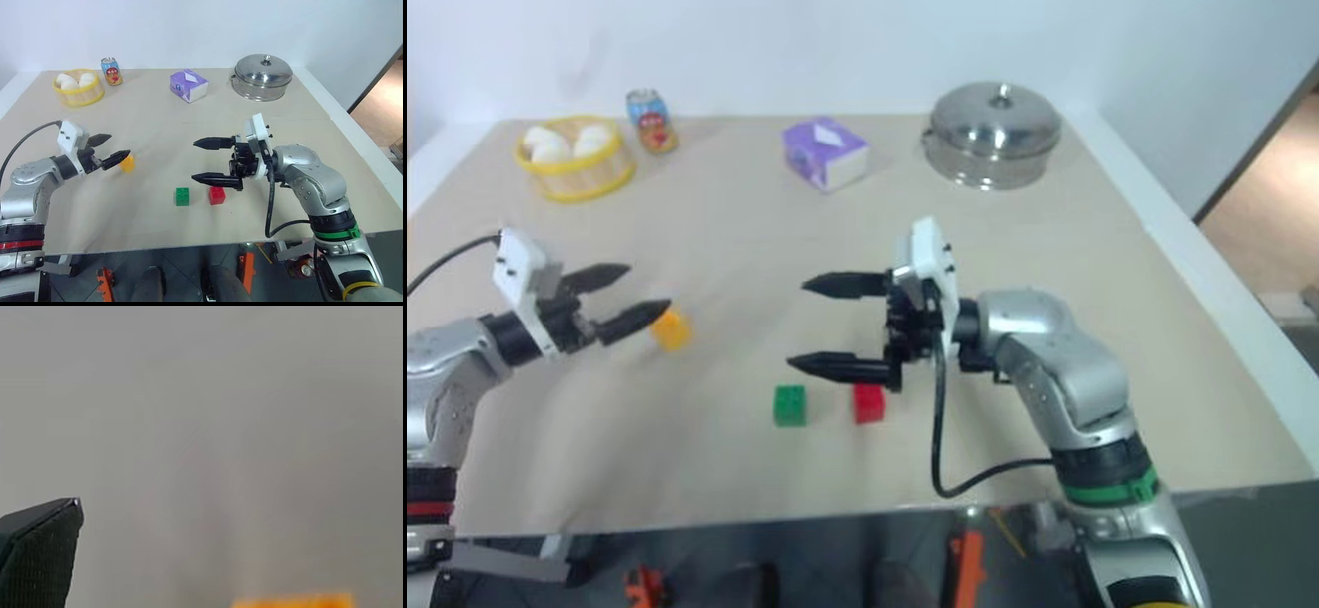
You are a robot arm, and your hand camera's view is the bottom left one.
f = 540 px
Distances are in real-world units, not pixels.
The vector from point (245, 309) to point (15, 601) has a length of 316 mm.
The range from the camera to point (15, 601) is 70 mm.
Seen from the camera, point (253, 313) lies at a depth of 352 mm.
Measured from the camera, the farther of point (38, 510) and point (245, 309) is point (245, 309).
